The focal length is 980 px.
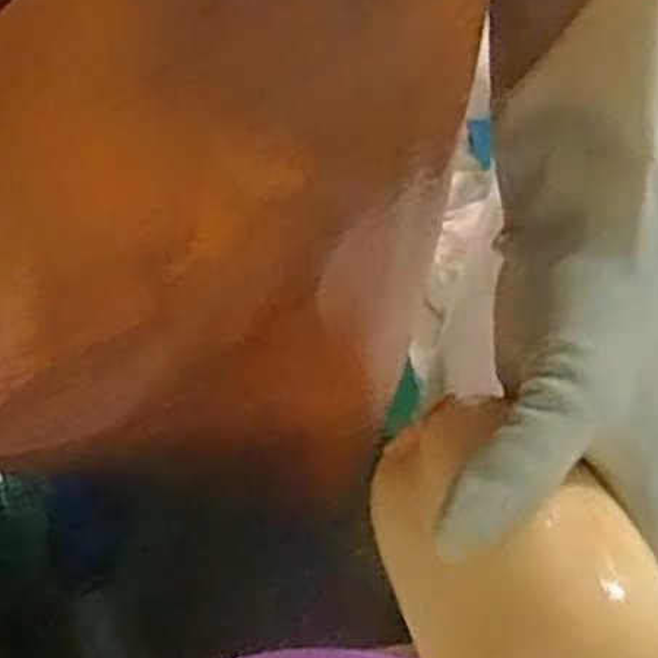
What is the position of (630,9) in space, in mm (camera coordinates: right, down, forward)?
(90, -94, 328)

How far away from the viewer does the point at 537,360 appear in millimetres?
310

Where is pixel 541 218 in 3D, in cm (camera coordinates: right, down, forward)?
(6.7, -3.3, 33.3)

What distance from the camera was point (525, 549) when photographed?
0.29 metres

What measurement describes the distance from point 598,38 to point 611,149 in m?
0.04

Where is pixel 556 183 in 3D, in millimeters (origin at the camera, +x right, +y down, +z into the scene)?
(71, -44, 332)

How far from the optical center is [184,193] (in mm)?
231

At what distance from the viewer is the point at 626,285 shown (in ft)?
1.03

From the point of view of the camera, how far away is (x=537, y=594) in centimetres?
28.6

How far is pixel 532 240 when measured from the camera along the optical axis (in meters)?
0.34

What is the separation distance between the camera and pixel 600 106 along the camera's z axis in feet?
1.08

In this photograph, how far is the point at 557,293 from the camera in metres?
0.31

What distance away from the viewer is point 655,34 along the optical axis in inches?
12.78
